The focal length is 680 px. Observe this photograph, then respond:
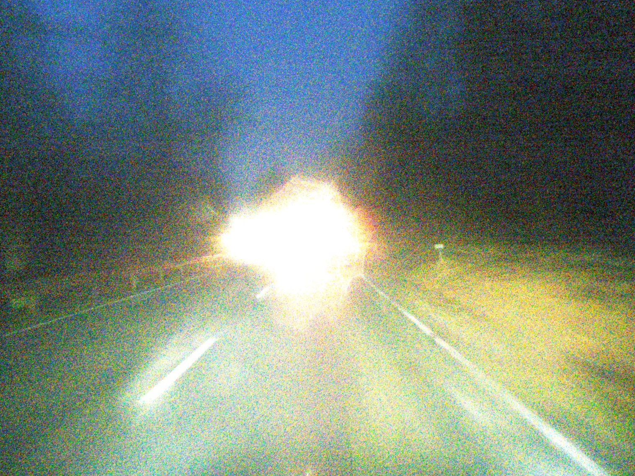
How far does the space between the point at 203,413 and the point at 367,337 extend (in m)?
5.11

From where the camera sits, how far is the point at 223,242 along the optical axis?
200ft

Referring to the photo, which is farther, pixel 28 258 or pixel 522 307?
pixel 28 258

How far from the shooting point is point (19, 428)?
5.89m

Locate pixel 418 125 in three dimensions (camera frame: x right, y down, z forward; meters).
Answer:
(6.29, -6.67, 42.03)

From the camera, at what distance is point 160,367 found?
315 inches

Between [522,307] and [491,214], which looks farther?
[491,214]

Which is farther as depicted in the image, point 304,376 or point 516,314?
point 516,314

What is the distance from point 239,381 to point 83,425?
197 centimetres

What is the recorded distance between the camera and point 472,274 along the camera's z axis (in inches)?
718

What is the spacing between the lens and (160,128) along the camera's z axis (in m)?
43.6

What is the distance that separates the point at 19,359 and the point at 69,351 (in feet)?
2.52

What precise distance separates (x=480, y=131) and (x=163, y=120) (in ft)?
77.6

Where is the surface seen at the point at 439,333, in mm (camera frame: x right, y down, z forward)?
(2056, 1534, 11351)

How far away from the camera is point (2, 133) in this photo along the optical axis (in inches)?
808

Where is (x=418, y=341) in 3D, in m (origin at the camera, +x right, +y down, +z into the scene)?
(1.60, 1.55, 10.63)

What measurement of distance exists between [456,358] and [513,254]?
1544 cm

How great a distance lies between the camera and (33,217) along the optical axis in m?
20.4

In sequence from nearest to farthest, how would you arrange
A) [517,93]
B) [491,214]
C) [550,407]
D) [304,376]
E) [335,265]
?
[550,407], [304,376], [517,93], [491,214], [335,265]

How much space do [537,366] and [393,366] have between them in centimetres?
176

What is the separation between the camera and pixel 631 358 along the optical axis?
24.8ft

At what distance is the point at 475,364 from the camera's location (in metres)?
8.70

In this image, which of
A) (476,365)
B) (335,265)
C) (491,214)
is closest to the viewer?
(476,365)
